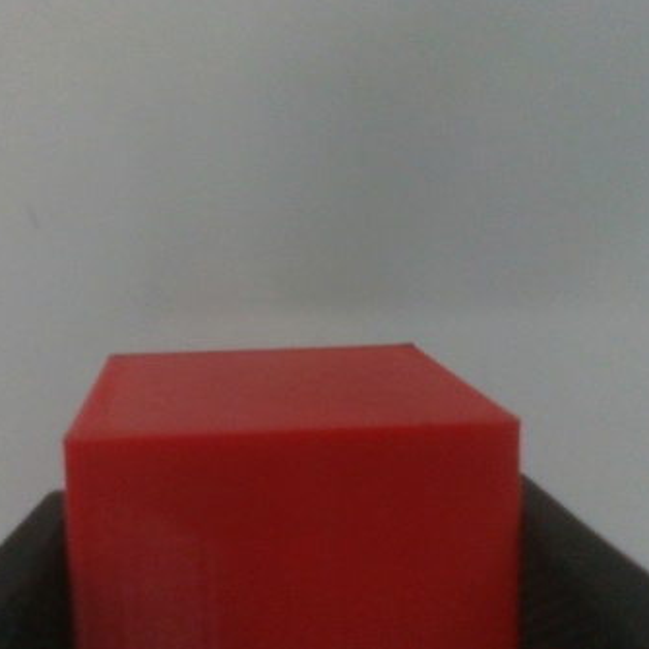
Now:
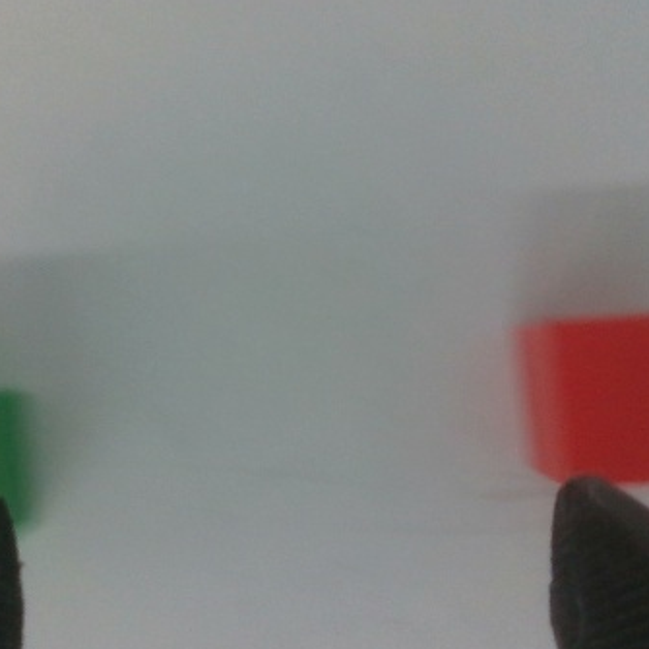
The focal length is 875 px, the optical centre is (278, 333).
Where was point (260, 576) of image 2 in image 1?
out of view
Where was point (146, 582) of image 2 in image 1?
out of view
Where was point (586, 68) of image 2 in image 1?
out of view
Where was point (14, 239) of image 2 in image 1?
out of view
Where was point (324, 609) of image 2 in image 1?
out of view
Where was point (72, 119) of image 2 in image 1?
out of view
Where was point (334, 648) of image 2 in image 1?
out of view
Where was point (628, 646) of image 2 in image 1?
on the gripper
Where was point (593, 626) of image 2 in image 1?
on the gripper
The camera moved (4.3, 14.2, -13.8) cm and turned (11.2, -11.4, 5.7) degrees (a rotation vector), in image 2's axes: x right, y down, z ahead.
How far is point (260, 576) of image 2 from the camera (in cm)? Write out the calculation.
Same point in image 1: out of view, so can't triangulate
Depth by eye ≈ 31.0 cm
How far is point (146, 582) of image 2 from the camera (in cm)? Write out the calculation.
Same point in image 1: out of view, so can't triangulate
Depth by eye ≈ 31.4 cm
